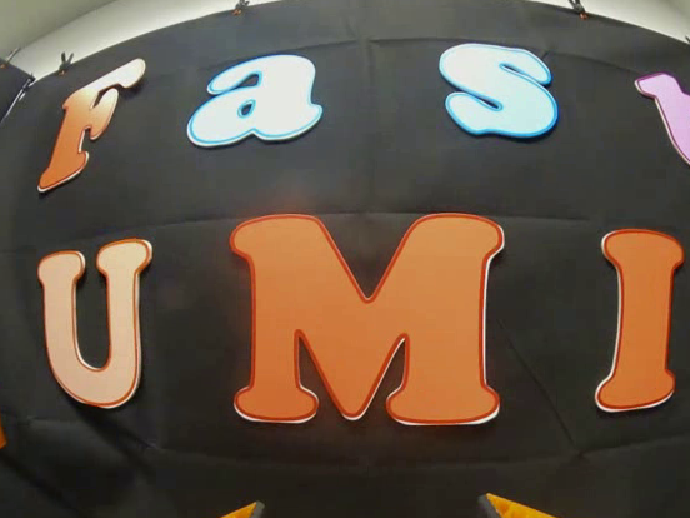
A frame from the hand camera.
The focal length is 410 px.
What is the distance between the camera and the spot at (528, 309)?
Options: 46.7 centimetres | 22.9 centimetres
46.7 centimetres

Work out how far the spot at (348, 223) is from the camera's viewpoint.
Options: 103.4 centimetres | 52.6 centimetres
52.6 centimetres

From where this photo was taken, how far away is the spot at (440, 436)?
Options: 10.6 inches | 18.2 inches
18.2 inches

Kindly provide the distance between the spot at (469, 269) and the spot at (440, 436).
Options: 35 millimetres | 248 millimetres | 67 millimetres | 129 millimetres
248 millimetres

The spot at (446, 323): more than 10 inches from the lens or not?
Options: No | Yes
Yes

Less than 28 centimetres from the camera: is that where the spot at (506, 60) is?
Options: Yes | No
No

